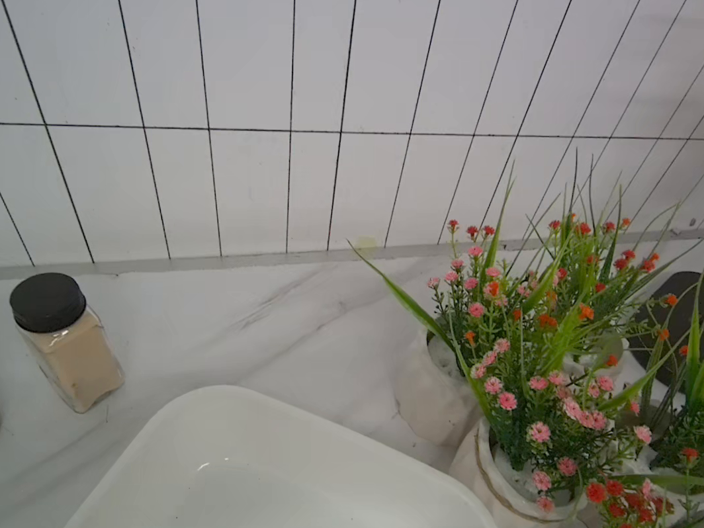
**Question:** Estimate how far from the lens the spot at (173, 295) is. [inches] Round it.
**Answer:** Approx. 17 in

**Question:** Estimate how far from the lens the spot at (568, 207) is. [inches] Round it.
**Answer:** Approx. 25 in

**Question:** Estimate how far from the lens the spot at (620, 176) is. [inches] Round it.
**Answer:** Approx. 24 in

